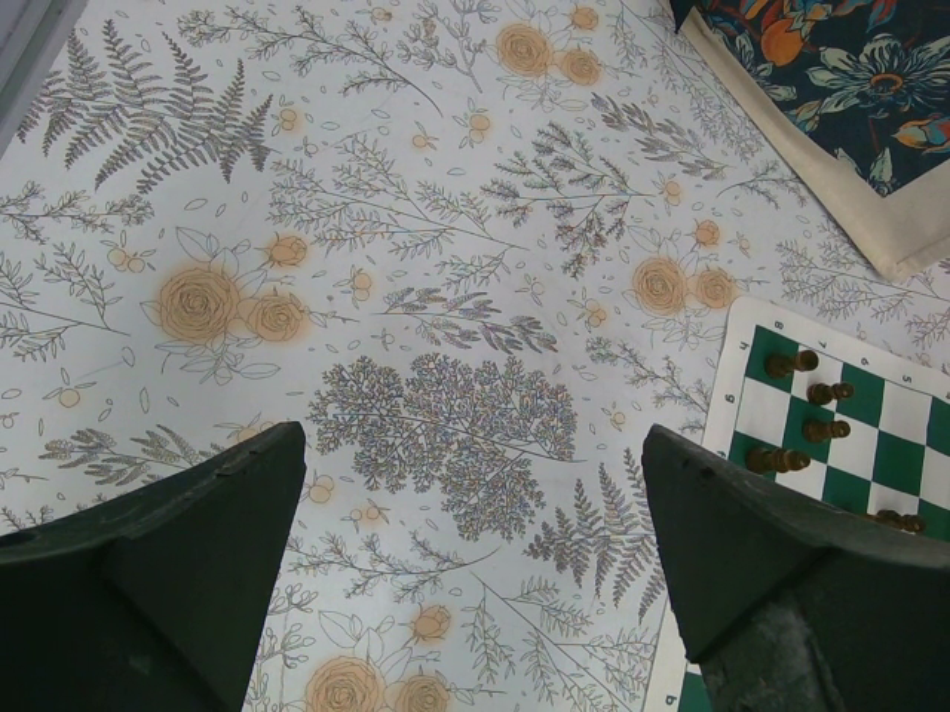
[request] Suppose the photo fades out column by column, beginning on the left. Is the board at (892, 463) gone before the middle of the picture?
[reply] no
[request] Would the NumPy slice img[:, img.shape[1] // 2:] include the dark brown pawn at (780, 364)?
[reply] yes
